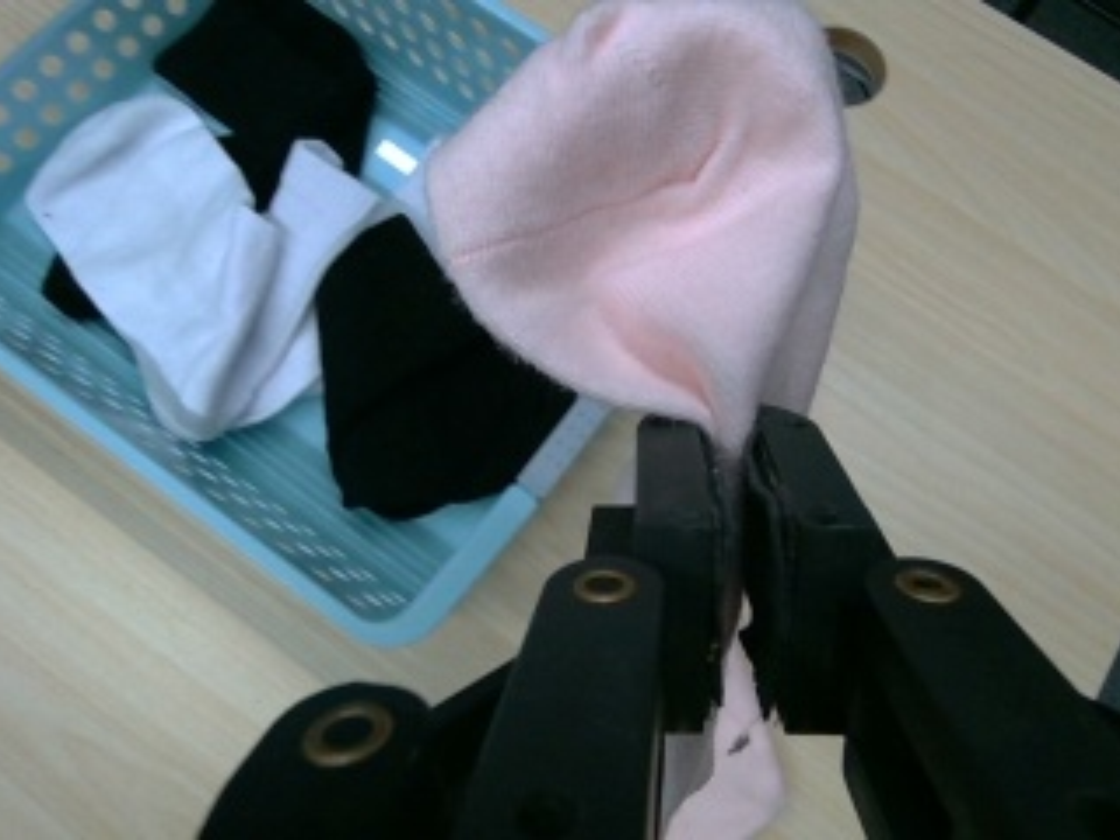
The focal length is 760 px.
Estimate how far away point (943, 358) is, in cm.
35.7
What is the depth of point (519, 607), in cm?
31.5
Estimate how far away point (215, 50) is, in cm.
35.6
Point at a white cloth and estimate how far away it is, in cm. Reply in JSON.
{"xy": [197, 271], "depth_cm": 30.6}
